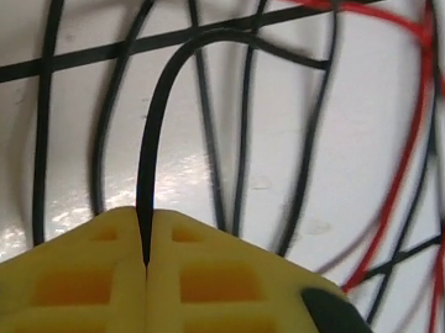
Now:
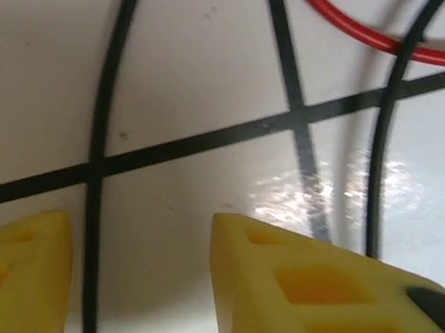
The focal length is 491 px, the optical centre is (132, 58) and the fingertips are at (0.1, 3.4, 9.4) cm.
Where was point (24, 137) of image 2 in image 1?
out of view
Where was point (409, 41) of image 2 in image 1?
out of view
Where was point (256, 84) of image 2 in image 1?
[166, 6]
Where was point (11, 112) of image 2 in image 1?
out of view
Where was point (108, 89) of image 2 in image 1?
[60, 0]
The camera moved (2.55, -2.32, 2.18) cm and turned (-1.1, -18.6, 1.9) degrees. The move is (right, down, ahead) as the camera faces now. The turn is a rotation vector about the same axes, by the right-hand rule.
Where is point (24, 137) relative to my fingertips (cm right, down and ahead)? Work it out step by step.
Same point in image 1: out of view, so can't triangulate
Depth by eye ≈ 9.7 cm
Right of the camera = (x - centre x) × depth / focal length = (24 - 132) × 9.7 / 491 = -2.1 cm
Down from the camera = (y - centre y) × depth / focal length = (137 - 58) × 9.7 / 491 = 1.6 cm
Offset = (right, down, depth) - fingertips = (-2.1, 1.6, 9.7) - (0.1, 3.4, 9.4) = (-2.2, -1.8, 0.3) cm
Between the fingers? maybe
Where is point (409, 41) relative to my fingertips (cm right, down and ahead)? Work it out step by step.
Same point in image 1: out of view, so can't triangulate
Depth by eye ≈ 9.9 cm
Right of the camera = (x - centre x) × depth / focal length = (409 - 132) × 9.9 / 491 = 5.6 cm
Down from the camera = (y - centre y) × depth / focal length = (41 - 58) × 9.9 / 491 = -0.3 cm
Offset = (right, down, depth) - fingertips = (5.6, -0.3, 9.9) - (0.1, 3.4, 9.4) = (5.5, -3.7, 0.5) cm
Between the fingers? no
